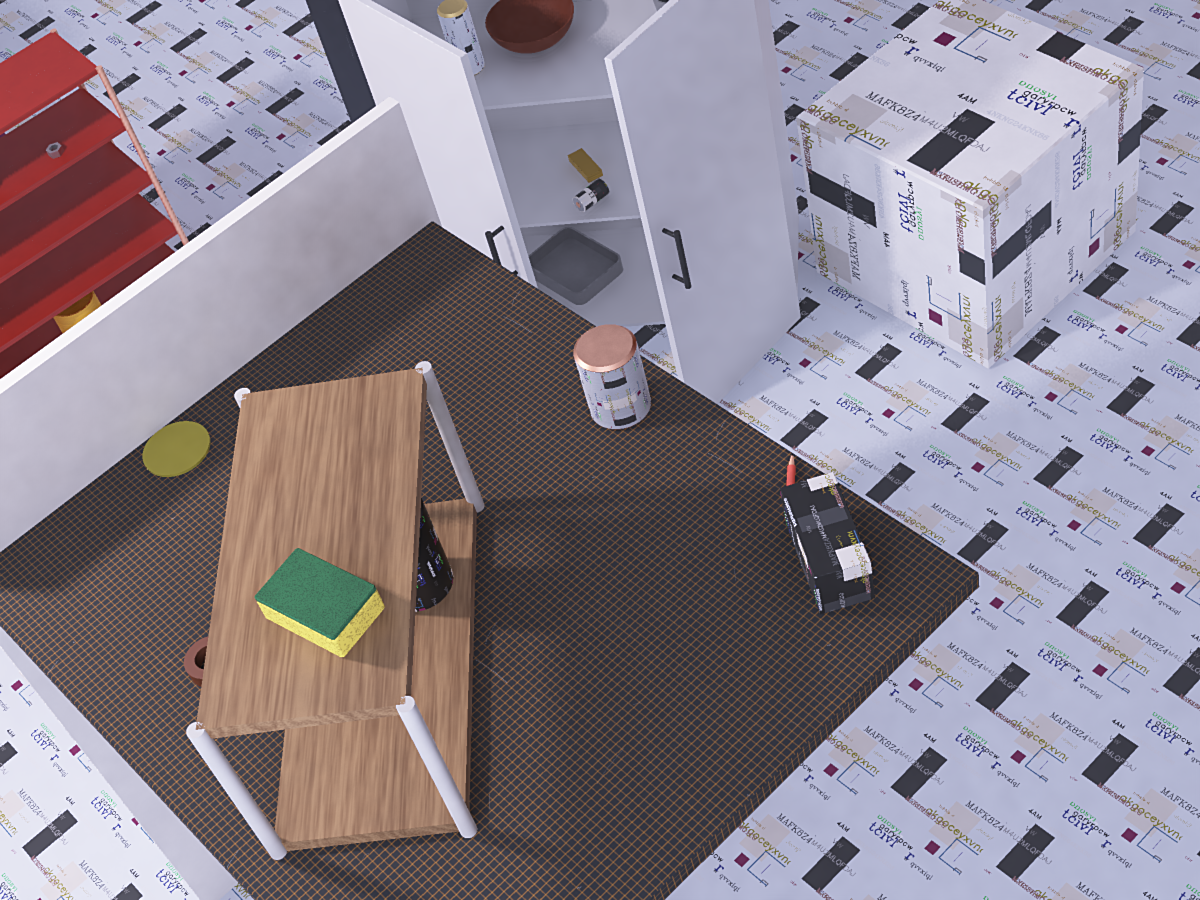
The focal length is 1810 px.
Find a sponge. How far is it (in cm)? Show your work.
Pixel: (320, 602)
Edges: (301, 636), (337, 567)
Span in pixels = √((337 - 301)² + (636 - 567)²) = 78 px
Real span ≈ 7.3 cm
Depth = focal length × real span / span in pixels = 1810 × 7.3 / 78 = 169.4 cm
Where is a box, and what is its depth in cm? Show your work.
Pixel: (827, 543)
Edges: (804, 481), (851, 604)
Span in pixels = √((851 - 804)² + (604 - 481)²) = 132 px
Real span ≈ 14.1 cm
Depth = focal length × real span / span in pixels = 1810 × 14.1 / 132 = 193.3 cm
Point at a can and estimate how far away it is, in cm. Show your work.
Pixel: (612, 376)
Edges: (599, 326), (625, 427)
Span in pixels = √((625 - 599)² + (427 - 326)²) = 104 px
Real span ≈ 12.4 cm
Depth = focal length × real span / span in pixels = 1810 × 12.4 / 104 = 215.8 cm
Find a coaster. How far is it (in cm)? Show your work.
Pixel: (176, 449)
Edges: (145, 464), (207, 433)
Span in pixels = √((207 - 145)² + (464 - 433)²) = 69 px
Real span ≈ 8.5 cm
Depth = focal length × real span / span in pixels = 1810 × 8.5 / 69 = 223.0 cm
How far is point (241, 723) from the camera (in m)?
1.671
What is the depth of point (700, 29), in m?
2.781
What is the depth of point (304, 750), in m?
1.911
